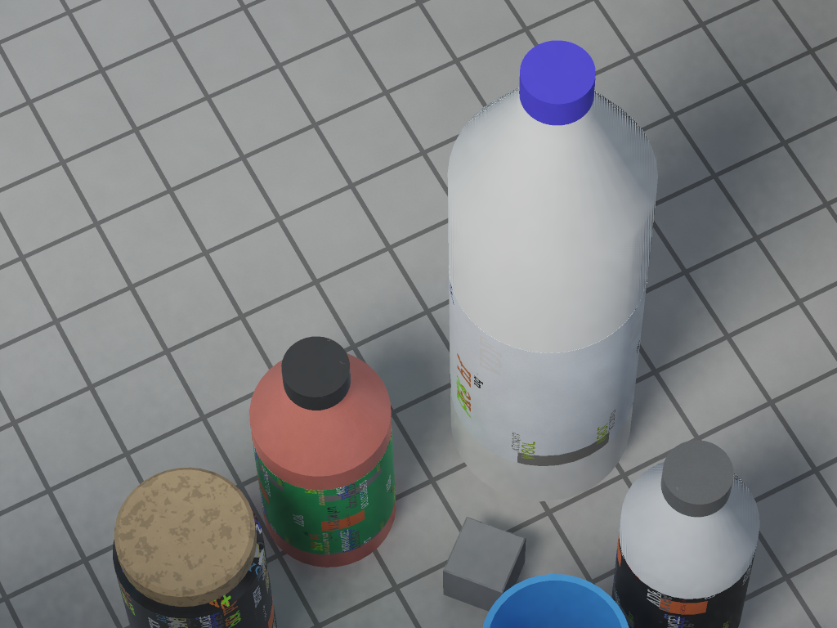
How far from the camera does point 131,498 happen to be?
1.259 meters

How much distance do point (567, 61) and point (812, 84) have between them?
39.0 centimetres

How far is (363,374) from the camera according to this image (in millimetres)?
1309

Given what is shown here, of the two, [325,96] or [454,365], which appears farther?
[325,96]

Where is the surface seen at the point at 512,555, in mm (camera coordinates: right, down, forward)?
(44, 113, 1359)

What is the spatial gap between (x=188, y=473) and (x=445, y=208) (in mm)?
274

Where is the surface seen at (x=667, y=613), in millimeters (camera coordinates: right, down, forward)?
(110, 133, 1293)

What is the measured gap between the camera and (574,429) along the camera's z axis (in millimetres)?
1339

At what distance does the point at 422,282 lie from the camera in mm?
1462

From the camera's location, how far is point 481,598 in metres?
1.367

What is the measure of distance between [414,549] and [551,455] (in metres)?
0.086

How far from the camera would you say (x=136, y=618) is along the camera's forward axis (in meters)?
1.281

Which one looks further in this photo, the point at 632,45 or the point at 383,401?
the point at 632,45

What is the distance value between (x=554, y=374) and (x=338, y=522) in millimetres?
133

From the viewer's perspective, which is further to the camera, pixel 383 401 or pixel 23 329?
pixel 23 329

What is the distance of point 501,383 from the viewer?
1.305 m

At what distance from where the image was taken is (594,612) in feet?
4.203
